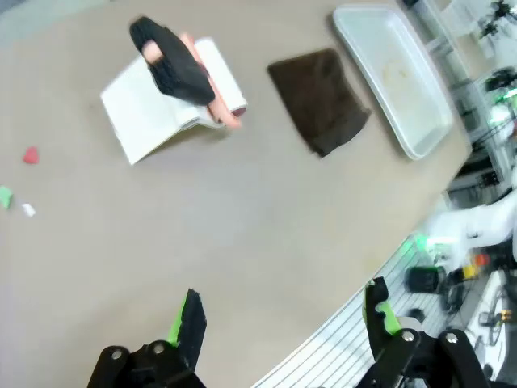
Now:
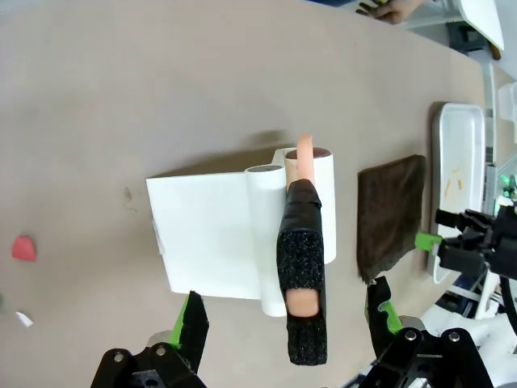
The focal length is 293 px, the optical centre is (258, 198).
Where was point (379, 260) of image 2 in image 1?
[324, 131]
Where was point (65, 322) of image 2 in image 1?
[57, 205]
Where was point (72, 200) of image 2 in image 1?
[58, 118]
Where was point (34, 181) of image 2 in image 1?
[35, 114]
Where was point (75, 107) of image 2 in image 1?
[55, 72]
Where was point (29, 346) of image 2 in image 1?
[31, 236]
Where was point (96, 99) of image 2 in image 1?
[66, 65]
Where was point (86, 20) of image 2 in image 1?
[53, 34]
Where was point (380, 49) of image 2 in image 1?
out of view
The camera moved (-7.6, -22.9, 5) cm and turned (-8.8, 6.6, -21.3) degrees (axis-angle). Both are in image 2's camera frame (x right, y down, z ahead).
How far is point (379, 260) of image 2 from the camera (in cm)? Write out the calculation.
Match in image 1: (324, 131)
Lens distortion: too large to triangulate
Depth ≈ 39.6 cm
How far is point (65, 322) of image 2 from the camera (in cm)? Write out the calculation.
Match in image 1: (57, 205)
Lens distortion: too large to triangulate
Depth ≈ 19.7 cm
